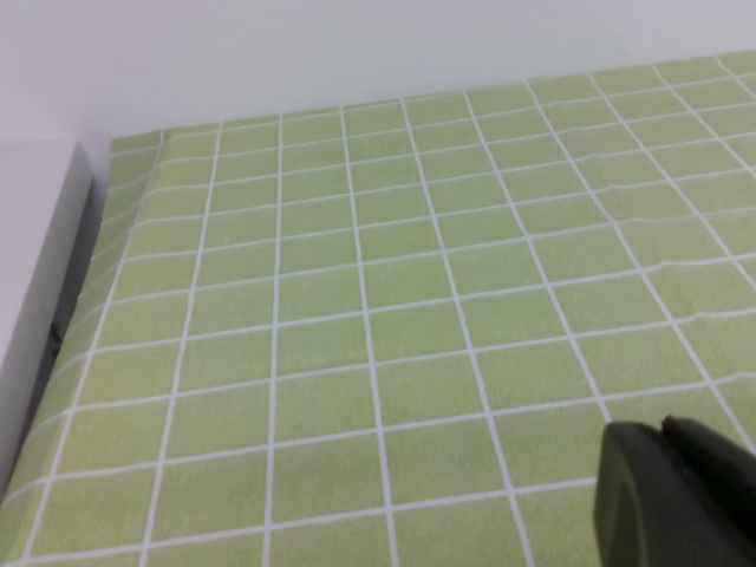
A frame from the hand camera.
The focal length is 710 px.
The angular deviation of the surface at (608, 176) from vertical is 90 deg.
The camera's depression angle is 39 deg.
